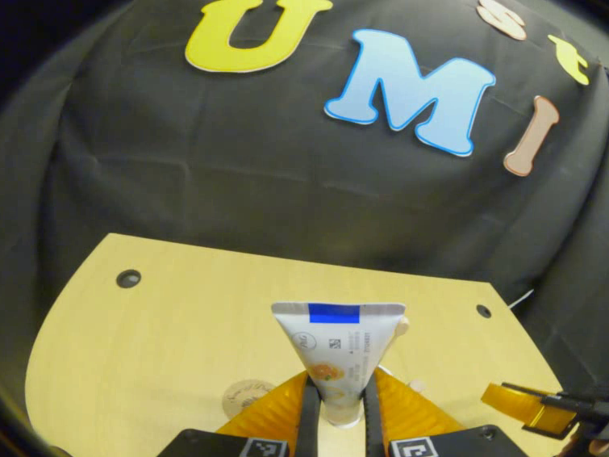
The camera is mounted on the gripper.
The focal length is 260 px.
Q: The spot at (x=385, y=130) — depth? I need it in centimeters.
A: About 56.3 cm
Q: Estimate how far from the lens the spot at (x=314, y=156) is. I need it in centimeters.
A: About 60.5 cm
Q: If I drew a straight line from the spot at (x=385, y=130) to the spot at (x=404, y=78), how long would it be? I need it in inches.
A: About 6.4 in
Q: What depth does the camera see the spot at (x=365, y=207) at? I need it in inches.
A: About 26.5 in
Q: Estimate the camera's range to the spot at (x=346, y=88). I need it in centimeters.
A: About 51.2 cm
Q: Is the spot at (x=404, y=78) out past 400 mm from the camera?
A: Yes
